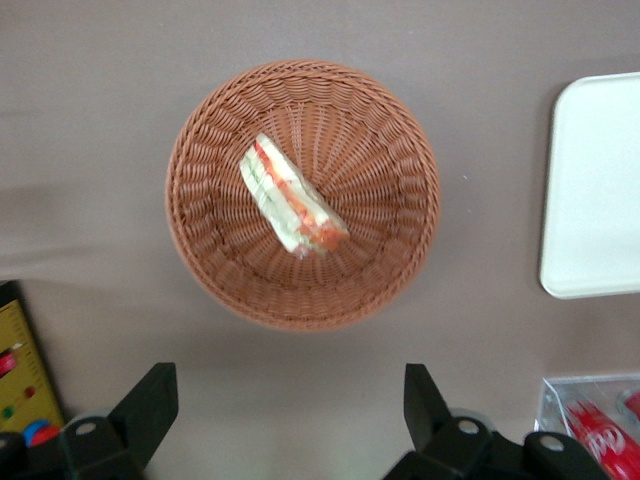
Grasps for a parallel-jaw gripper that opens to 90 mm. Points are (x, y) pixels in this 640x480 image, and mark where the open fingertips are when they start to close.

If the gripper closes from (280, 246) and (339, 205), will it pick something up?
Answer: Yes

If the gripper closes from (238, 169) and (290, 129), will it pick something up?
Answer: No

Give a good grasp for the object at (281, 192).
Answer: [[262, 241], [331, 182]]

